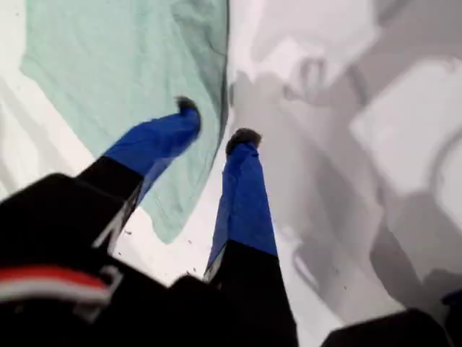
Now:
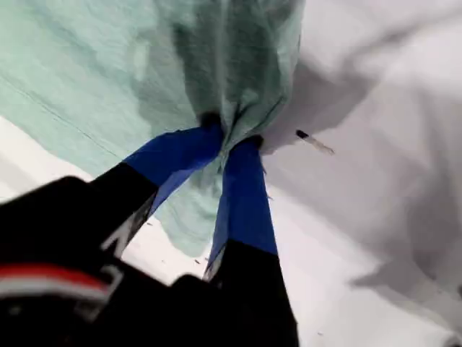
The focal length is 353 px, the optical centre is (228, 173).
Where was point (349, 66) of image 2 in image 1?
[283, 95]
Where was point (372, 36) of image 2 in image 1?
[294, 75]
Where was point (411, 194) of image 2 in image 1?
[329, 196]
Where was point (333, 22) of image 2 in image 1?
[273, 67]
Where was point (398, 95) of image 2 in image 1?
[312, 115]
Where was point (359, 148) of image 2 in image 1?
[293, 157]
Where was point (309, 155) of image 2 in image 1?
[263, 163]
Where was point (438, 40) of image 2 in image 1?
[330, 77]
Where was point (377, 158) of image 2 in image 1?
[305, 165]
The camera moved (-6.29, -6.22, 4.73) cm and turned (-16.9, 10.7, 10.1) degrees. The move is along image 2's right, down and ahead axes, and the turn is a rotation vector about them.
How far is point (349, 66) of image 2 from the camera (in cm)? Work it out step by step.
Match in image 1: (283, 95)
Lens distortion: small
With the camera's turn undone = (283, 95) rotated by (16.9, -10.7, -10.1) degrees = (193, -28)
Parallax in x = 193 - 349 = -156 px
Pixels from centre = 193 - 228 = -35 px
Depth = (focal length × move right - pixels from centre × move ahead) / parallax = (353 × (-6.29) - (-35) × 4.73) / (-156) = (-2220.37 - (-165.55)) / (-156) = -2054.82 / (-156) = 13.2 cm
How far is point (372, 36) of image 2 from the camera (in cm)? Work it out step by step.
Match in image 1: (294, 75)
Lens distortion: small
With the camera's turn undone = (294, 75) rotated by (16.9, -10.7, -10.1) degrees = (201, -54)
Parallax in x = 201 - 372 = -171 px
Pixels from centre = 201 - 228 = -27 px
Depth = (focal length × move right - pixels from centre × move ahead) / parallax = (353 × (-6.29) - (-27) × 4.73) / (-171) = (-2220.37 - (-127.71)) / (-171) = -2092.66 / (-171) = 12.2 cm
